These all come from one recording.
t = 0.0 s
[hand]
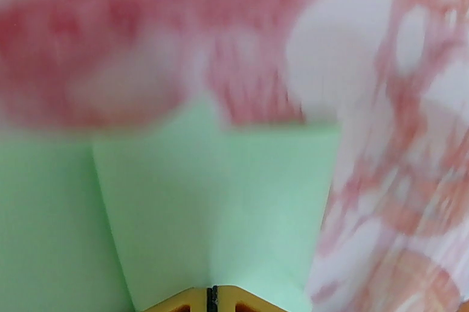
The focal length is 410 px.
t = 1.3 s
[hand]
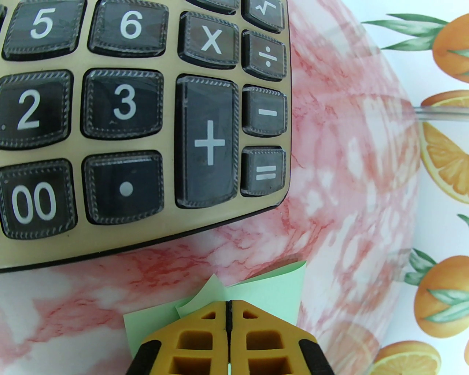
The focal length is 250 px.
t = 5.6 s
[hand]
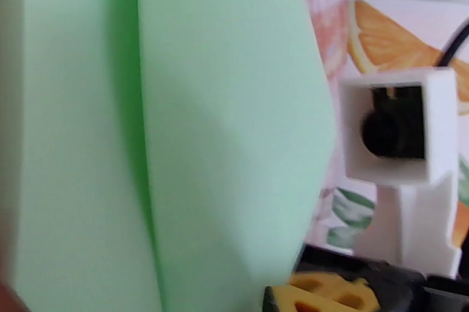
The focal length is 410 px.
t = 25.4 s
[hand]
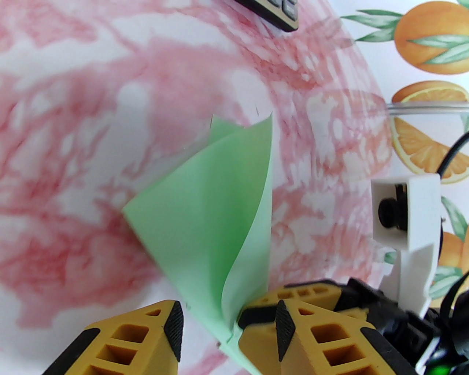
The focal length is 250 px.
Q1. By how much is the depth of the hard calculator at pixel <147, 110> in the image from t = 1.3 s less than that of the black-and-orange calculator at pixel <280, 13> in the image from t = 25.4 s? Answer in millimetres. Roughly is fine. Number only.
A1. 90

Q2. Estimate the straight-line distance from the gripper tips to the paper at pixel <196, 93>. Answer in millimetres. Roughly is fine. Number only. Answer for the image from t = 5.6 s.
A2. 49

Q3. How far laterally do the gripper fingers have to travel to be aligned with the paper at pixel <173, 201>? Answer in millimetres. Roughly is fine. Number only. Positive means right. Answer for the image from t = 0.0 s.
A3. -2

